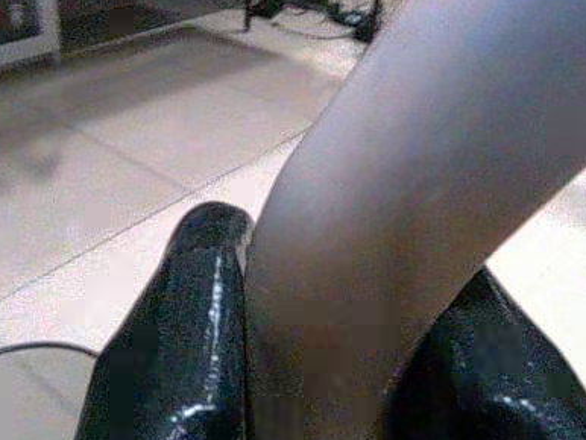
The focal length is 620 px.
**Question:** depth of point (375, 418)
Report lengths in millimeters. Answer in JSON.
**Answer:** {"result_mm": 71}

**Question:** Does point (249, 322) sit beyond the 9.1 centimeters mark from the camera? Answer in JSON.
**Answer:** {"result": false}

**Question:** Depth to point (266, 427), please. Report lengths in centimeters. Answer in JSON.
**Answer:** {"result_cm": 7.5}

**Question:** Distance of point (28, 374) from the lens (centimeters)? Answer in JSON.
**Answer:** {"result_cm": 66.7}

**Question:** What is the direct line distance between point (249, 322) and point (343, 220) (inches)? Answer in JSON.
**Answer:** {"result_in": 0.7}

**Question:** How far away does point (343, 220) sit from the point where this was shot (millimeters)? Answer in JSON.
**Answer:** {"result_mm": 59}

